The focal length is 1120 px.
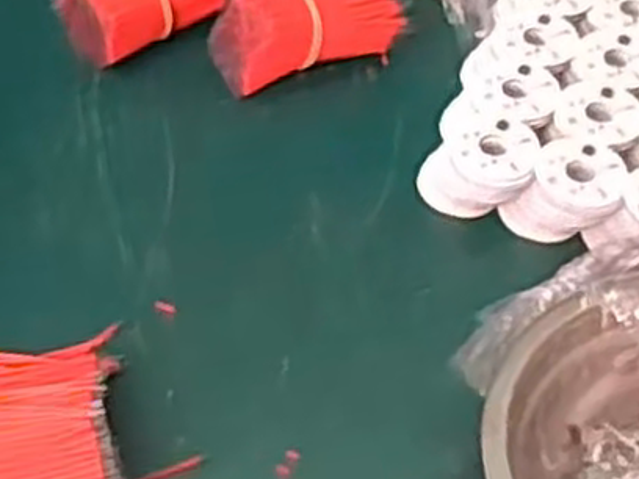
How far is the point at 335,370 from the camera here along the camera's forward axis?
1.264 feet

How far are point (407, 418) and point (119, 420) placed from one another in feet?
0.31

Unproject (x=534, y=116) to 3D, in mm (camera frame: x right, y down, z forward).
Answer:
(78, -45, 422)

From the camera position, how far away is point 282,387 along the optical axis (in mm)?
379

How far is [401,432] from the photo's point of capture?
14.62 inches

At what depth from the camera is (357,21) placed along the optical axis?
45.6cm

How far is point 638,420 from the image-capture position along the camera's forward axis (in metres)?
0.38

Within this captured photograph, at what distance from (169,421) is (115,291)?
5.7 centimetres

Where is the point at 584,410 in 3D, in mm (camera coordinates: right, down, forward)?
(83, 54, 370)

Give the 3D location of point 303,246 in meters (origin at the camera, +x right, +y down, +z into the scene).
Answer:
(-0.007, 0.003, 0.417)

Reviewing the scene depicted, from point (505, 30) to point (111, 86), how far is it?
0.16 metres

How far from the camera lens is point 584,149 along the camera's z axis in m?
0.41

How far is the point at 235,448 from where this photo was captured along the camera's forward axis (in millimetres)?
365

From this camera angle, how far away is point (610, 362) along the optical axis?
1.228 ft

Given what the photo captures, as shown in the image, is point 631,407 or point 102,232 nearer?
point 631,407

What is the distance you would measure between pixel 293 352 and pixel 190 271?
0.165 feet

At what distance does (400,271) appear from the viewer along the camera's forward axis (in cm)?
41.4

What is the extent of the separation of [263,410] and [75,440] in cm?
6.5
